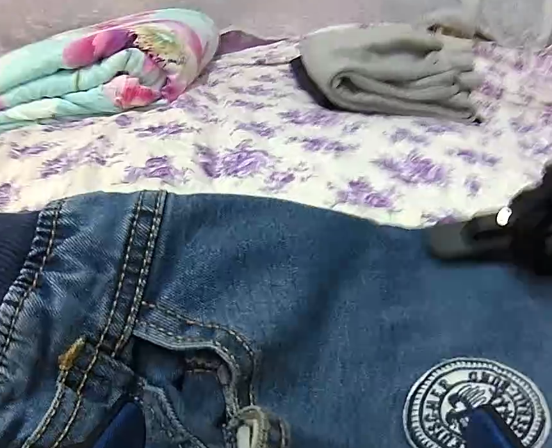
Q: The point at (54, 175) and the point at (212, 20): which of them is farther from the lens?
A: The point at (212, 20) is more distant.
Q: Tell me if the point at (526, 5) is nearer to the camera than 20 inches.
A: no
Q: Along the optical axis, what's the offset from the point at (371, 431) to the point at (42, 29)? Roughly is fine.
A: Close to 25 inches.
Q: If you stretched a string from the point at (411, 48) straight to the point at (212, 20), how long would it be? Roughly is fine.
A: Somewhere around 18 inches.
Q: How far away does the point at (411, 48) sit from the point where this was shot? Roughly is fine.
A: Around 21 inches.
